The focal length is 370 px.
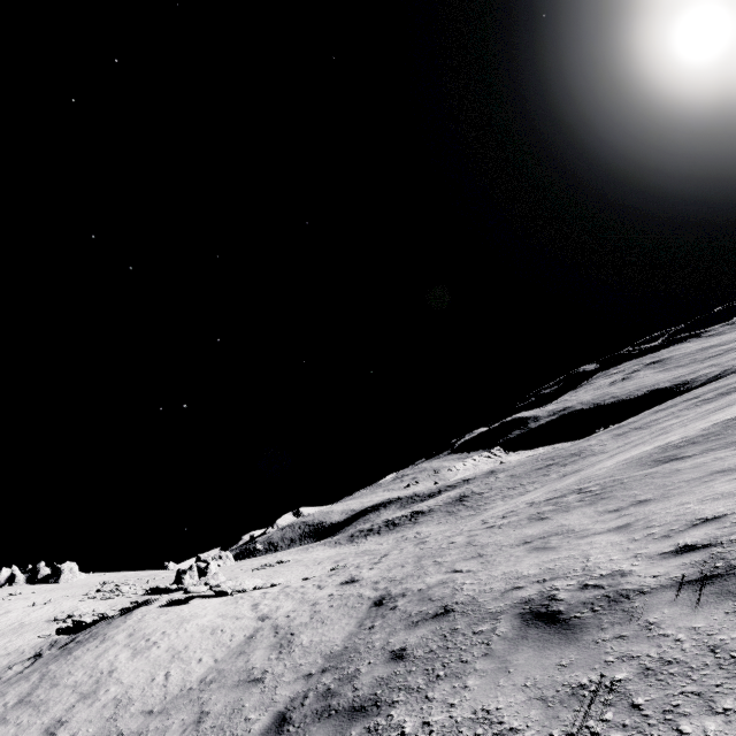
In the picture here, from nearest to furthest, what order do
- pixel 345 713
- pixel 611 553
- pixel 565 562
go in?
pixel 345 713 < pixel 611 553 < pixel 565 562

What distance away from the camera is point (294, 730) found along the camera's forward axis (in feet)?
16.0

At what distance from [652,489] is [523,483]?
46507mm

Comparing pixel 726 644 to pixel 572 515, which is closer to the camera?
pixel 726 644

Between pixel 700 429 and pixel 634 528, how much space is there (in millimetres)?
17274

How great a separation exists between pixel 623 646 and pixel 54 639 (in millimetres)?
28372

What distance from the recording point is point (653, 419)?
5859cm

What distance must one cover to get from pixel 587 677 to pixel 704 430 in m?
20.5

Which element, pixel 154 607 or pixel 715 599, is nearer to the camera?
pixel 715 599

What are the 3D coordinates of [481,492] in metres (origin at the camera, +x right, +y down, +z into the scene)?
(18.73, 20.63, 60.84)

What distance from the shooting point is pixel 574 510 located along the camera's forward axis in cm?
1077

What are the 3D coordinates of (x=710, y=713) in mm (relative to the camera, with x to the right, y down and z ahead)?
(1988, 2008, 2139)

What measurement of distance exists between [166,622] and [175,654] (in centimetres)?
311

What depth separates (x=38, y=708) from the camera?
28.8ft

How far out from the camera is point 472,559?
9.74 m

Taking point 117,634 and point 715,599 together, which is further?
point 117,634

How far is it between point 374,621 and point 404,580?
286cm

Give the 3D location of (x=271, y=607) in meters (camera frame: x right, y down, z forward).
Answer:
(-3.37, 8.40, 12.90)

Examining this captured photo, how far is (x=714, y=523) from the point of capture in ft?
15.9

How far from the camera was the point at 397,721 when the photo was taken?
3.82m

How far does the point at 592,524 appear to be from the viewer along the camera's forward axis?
8500 millimetres

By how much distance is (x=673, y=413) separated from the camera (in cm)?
5528

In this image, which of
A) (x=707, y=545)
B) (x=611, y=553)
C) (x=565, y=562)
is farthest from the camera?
(x=565, y=562)
